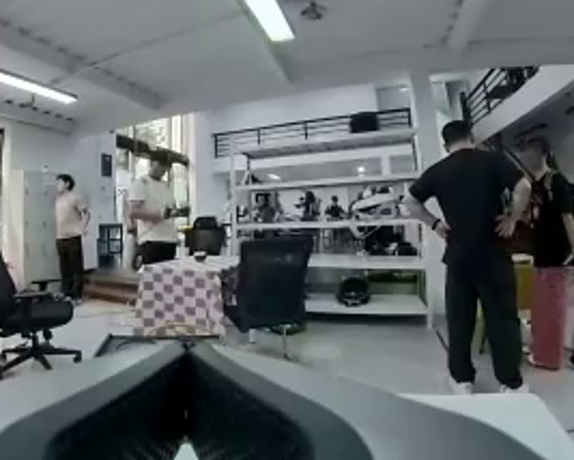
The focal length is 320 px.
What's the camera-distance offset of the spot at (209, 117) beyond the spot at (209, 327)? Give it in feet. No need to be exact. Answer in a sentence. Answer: The spot at (209, 117) is 13 feet farther back.
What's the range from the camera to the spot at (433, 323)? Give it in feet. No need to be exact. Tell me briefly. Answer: Depth: 11 feet.
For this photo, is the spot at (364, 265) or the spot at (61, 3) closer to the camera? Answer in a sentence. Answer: Pretty sure it's the spot at (61, 3).
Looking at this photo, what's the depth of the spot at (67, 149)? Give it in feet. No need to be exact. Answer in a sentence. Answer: I'd estimate 15 feet.
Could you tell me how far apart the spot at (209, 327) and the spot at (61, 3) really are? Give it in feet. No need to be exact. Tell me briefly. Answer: Around 9 feet, point to point.
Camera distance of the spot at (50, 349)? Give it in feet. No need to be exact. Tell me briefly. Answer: Estimated at 7 feet.
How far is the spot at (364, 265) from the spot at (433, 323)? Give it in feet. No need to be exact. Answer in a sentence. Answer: That's roughly 3 feet.
